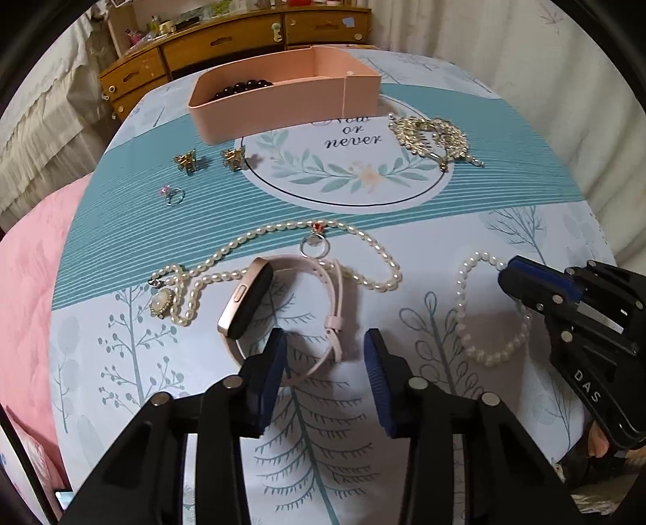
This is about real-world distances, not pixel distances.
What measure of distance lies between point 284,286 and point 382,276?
57 millimetres

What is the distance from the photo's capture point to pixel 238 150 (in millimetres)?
171

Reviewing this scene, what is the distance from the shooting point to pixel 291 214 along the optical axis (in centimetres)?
16.2

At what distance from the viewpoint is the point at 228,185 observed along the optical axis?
0.174 metres

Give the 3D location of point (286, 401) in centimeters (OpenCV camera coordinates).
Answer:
(-1.9, 6.6, 11.6)

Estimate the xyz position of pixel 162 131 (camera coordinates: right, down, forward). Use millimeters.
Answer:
(-197, -176, 222)

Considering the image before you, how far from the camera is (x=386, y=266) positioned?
0.146m

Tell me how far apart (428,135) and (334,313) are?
203 mm

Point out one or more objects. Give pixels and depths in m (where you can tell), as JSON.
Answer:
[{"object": "pink box", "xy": [283, 101], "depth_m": 0.178}, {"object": "pearl necklace", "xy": [363, 238]}, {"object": "pink watch", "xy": [259, 299], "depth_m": 0.128}]

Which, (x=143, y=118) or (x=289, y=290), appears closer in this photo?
(x=289, y=290)

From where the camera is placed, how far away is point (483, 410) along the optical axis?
0.185 feet

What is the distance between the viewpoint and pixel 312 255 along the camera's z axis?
149 millimetres

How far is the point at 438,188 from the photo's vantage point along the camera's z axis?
173mm

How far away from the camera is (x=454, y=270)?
0.145 m

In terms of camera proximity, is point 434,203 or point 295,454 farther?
point 434,203

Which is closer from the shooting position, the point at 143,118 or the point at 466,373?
the point at 466,373

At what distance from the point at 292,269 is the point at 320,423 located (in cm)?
8.8

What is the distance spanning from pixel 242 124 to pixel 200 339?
0.604 feet
